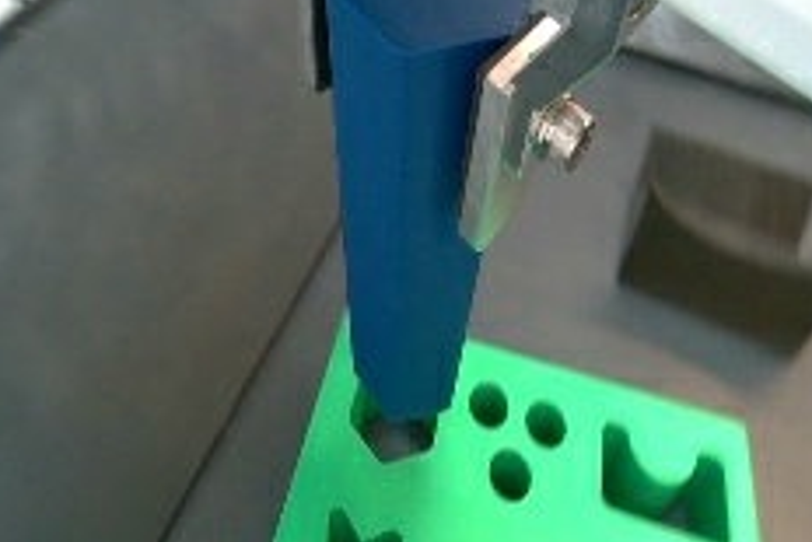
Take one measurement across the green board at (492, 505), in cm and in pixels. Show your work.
Actual span ≈ 23.6 cm
Endpoints: (288, 505), (754, 505)
Span in the image = 754 - 288 = 466 px
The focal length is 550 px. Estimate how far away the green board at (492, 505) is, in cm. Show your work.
Depth = focal length × actual span / span in the image = 550 × 23.6 / 466 = 27.9 cm
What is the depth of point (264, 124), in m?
0.40
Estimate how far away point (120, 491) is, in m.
0.31
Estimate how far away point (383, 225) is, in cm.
15.7
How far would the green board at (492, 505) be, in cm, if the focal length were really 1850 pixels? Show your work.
Depth = focal length × actual span / span in the image = 1850 × 23.6 / 466 = 93.7 cm
